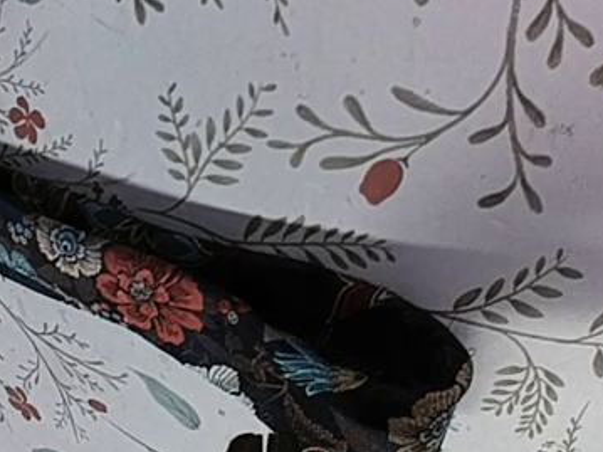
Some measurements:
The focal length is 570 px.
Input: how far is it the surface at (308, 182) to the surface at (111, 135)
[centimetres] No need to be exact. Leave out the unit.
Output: 5
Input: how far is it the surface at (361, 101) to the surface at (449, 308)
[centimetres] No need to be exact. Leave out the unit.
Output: 5
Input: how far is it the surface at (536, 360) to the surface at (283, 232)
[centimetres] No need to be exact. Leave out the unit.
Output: 7
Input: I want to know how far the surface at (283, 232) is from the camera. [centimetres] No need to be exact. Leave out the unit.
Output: 13
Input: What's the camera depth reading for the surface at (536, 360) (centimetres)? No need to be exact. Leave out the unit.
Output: 12
